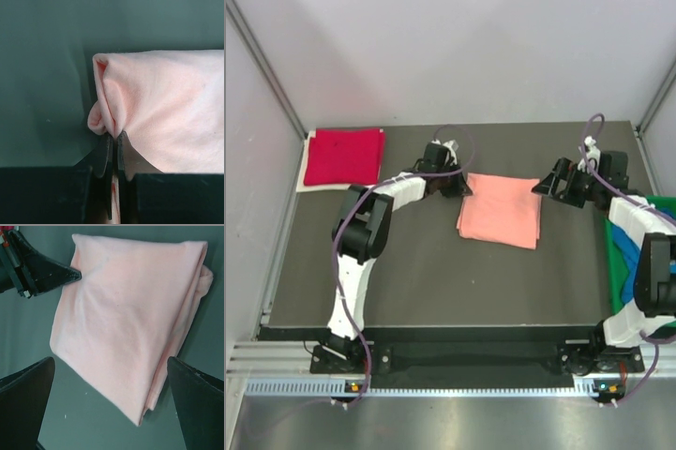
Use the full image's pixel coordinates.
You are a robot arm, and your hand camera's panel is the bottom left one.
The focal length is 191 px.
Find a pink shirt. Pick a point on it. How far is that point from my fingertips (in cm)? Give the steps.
Where the fingertips would meet: pixel (110, 361), depth ≈ 14.9 cm
Pink shirt: pixel (125, 329), depth ≈ 25.6 cm
Forward = object depth - fingertip depth = 25.6 - 14.9 = 10.7 cm
Right of the fingertips ≈ 1.7 cm
Down from the fingertips ≈ -2.9 cm
Total distance = sqrt(forward^2 + right^2 + down^2) = sqrt(10.7^2 + 1.7^2 + (-2.9)^2) = 11.2 cm
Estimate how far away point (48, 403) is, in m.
0.43
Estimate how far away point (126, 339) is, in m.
0.26
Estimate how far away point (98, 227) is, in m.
0.32
